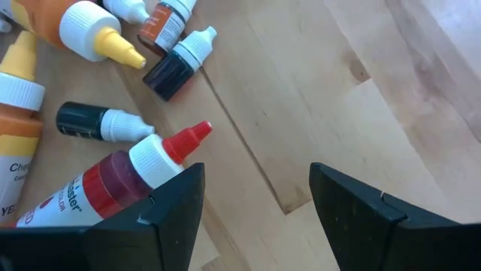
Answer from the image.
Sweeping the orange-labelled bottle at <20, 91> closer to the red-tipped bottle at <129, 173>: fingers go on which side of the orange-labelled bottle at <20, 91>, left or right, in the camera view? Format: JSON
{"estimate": "left"}
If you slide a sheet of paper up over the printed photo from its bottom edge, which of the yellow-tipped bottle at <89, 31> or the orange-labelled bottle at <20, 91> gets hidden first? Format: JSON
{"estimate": "the orange-labelled bottle"}
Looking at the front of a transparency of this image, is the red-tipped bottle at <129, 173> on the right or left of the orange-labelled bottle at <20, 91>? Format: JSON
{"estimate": "right"}
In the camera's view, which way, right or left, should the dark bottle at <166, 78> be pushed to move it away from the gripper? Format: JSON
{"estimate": "left"}
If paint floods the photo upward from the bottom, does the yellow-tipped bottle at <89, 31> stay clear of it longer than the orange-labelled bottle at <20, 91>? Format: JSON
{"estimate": "yes"}
